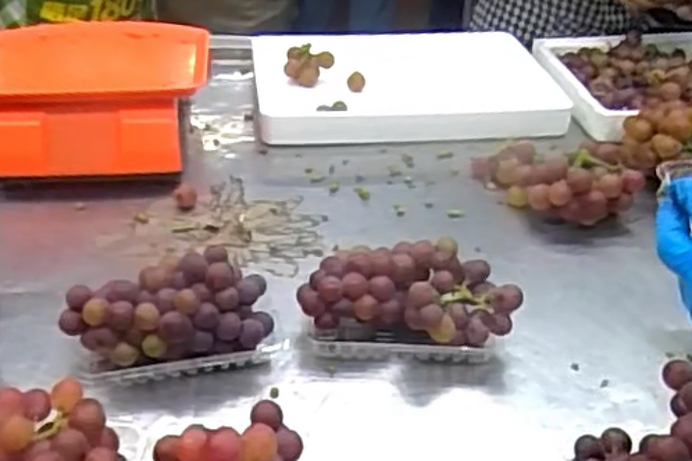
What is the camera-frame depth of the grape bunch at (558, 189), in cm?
100.1
